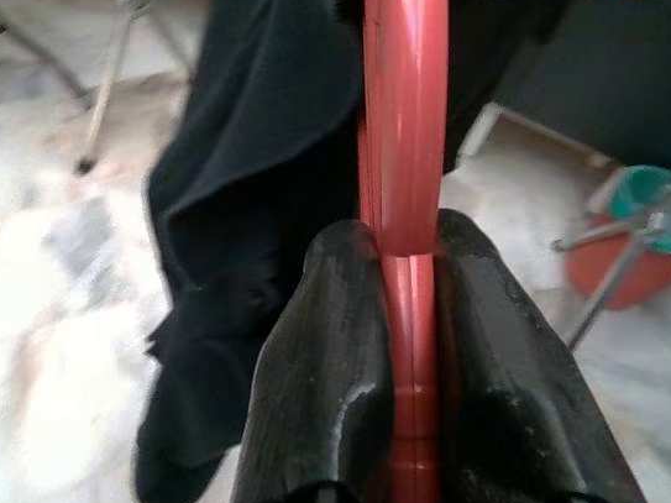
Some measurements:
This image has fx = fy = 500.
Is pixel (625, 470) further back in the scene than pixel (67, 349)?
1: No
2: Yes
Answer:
1: No
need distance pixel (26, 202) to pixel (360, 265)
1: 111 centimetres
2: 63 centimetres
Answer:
1: 111 centimetres
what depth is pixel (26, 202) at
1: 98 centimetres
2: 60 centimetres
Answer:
1: 98 centimetres
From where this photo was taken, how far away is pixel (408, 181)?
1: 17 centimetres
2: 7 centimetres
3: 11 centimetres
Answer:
2: 7 centimetres
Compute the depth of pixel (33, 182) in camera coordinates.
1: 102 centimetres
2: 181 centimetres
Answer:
1: 102 centimetres
